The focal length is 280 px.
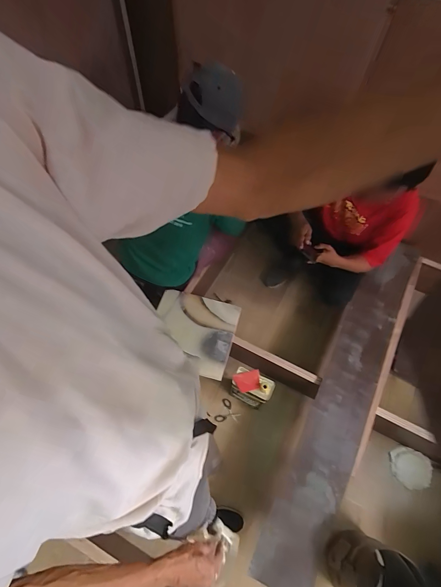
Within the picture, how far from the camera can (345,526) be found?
1.001 m

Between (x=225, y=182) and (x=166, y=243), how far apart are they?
873 mm

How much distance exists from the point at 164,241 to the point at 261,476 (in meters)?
1.012

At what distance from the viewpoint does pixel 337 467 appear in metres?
0.963

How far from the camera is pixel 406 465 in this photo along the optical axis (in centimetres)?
116.0

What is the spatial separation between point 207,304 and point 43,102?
3.989 ft

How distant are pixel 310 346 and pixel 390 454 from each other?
2.087 ft

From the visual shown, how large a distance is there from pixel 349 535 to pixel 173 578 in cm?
89.3

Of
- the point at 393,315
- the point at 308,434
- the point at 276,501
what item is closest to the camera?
the point at 276,501

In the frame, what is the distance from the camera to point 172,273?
1.226 m

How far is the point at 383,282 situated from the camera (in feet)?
4.698

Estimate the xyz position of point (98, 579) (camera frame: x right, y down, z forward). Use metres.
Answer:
(-0.169, 0.401, 0.332)

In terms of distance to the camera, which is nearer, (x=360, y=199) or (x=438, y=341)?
(x=438, y=341)

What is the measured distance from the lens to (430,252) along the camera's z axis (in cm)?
160.2

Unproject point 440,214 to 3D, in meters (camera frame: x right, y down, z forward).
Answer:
(1.130, -0.380, 1.476)

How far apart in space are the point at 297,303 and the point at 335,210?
546 mm

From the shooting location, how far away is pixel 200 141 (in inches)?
10.07

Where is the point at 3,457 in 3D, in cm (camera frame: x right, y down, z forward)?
(-12.7, 9.8, 15.3)

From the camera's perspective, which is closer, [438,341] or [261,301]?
[438,341]

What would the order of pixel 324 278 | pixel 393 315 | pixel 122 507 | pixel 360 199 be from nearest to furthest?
pixel 122 507, pixel 360 199, pixel 393 315, pixel 324 278

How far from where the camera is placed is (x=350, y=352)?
1267mm

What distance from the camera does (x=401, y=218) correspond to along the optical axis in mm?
1131

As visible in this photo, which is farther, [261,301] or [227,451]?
[261,301]
